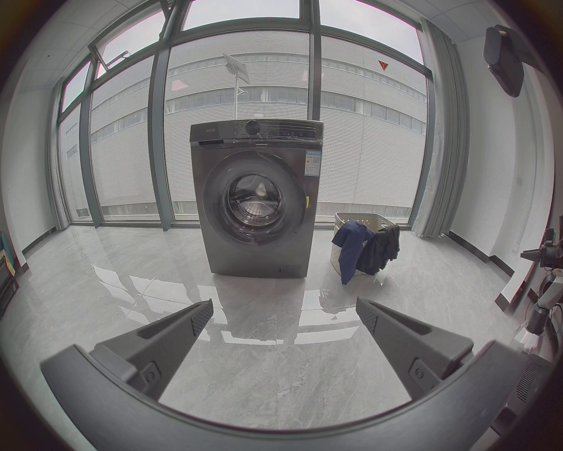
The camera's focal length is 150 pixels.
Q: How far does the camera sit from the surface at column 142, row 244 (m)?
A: About 1.123 m from the camera.
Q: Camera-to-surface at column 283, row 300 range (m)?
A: The camera is 0.747 m from the surface at column 283, row 300.
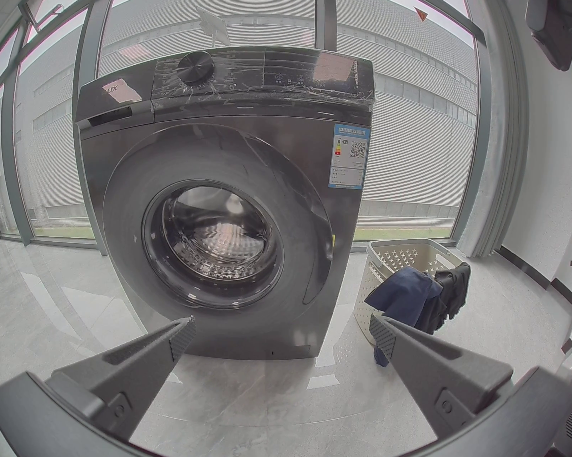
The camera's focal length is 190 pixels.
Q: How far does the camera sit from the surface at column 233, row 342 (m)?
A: About 0.497 m from the camera.
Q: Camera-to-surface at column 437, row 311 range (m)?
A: The camera is 0.493 m from the surface at column 437, row 311.
